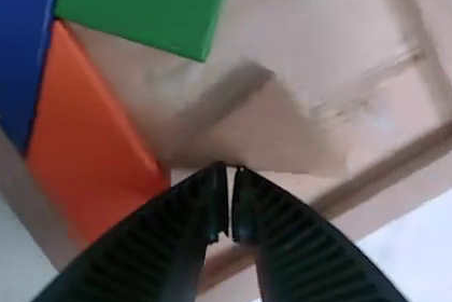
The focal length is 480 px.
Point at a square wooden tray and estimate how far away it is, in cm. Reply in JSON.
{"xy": [434, 74], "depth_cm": 12.8}
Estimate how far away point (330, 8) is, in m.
0.122
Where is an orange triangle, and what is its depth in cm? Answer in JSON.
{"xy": [90, 151], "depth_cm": 11.6}
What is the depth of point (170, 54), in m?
0.119
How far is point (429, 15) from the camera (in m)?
0.124
